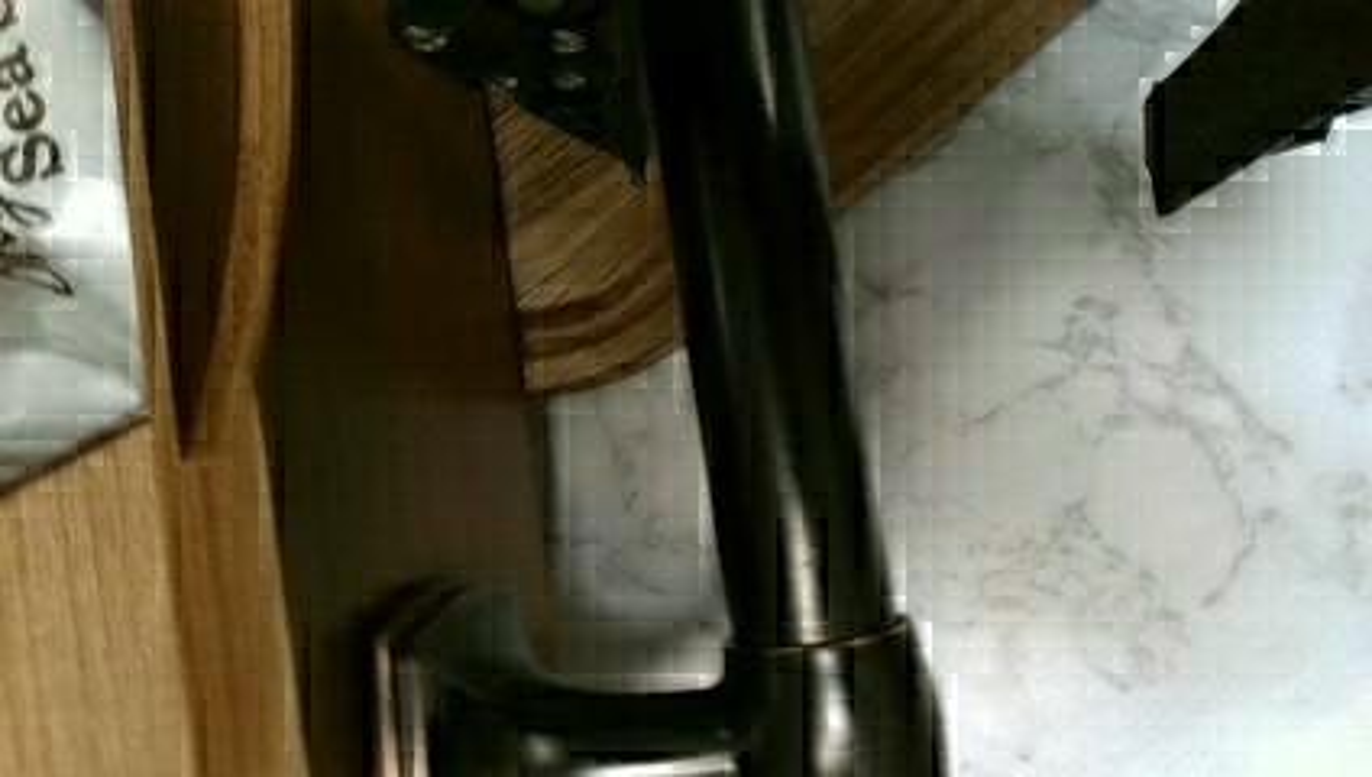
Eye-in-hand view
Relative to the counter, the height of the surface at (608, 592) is 0 cm.
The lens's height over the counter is 21 cm.
